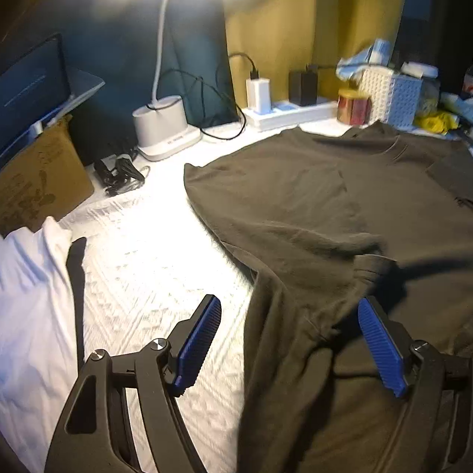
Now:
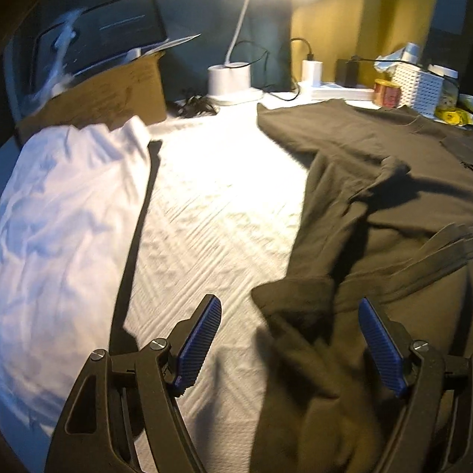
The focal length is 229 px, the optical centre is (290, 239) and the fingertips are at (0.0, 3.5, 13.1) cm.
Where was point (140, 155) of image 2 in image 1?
[61, 279]
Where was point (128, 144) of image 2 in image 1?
[48, 262]
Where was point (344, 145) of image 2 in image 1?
[302, 220]
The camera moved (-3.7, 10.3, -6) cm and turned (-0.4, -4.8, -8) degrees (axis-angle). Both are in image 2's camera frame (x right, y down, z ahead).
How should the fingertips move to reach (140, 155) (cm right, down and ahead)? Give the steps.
Same point in image 1: (61, 279)
Lens distortion: too large to triangulate
Depth ~ 20.8 cm
Right of the camera ~ -17.1 cm
Down from the camera ~ -9.5 cm
Offset = (right, down, depth) - fingertips = (-17.1, -9.5, 20.8) - (0.0, 3.5, 13.1) = (-17.1, -13.0, 7.7) cm
Is that point where the fingertips would close? no
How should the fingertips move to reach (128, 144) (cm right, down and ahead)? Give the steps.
Same point in image 1: (48, 262)
Lens distortion: too large to triangulate
Depth ~ 20.9 cm
Right of the camera ~ -19.7 cm
Down from the camera ~ -11.5 cm
Offset = (right, down, depth) - fingertips = (-19.7, -11.5, 20.9) - (0.0, 3.5, 13.1) = (-19.7, -15.0, 7.8) cm
Is that point where the fingertips would close? no
